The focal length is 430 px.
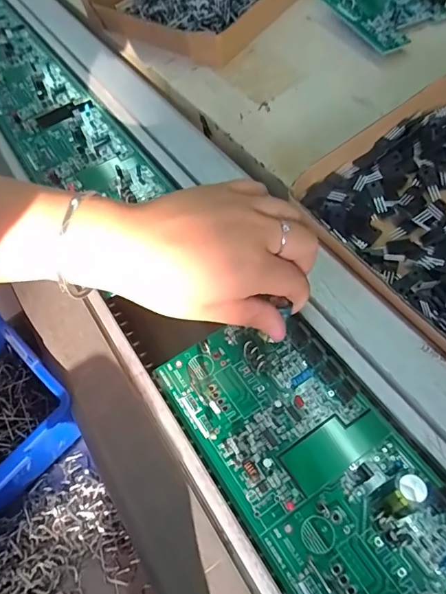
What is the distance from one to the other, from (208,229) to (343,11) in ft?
1.159

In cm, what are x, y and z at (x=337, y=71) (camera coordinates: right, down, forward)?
(10.8, -21.3, 40.6)

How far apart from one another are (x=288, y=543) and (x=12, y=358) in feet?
0.740

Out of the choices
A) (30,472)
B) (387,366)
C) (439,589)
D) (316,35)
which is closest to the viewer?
(439,589)

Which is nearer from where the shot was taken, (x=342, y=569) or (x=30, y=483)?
(x=342, y=569)

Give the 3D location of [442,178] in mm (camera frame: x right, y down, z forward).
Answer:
(160, -87, 318)

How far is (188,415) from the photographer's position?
25.2cm

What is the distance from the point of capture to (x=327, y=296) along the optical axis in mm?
273

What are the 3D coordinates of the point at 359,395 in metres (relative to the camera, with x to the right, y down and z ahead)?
(0.079, 0.056, 0.250)

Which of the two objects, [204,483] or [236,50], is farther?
[236,50]

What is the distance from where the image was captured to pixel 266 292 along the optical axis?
22.5 cm

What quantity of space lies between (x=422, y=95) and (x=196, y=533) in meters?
0.337

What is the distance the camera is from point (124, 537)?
0.854 feet

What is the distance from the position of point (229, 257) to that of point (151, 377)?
10.1 centimetres

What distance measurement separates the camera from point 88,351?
268 millimetres

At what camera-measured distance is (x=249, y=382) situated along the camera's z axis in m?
0.260

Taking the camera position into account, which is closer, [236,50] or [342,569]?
[342,569]

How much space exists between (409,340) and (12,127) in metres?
0.414

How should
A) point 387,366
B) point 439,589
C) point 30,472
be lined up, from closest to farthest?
point 439,589 → point 387,366 → point 30,472

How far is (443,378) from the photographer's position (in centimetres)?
23.8

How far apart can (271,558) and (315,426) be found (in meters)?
0.069

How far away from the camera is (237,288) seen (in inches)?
8.57

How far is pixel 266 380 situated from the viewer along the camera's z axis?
26.0cm
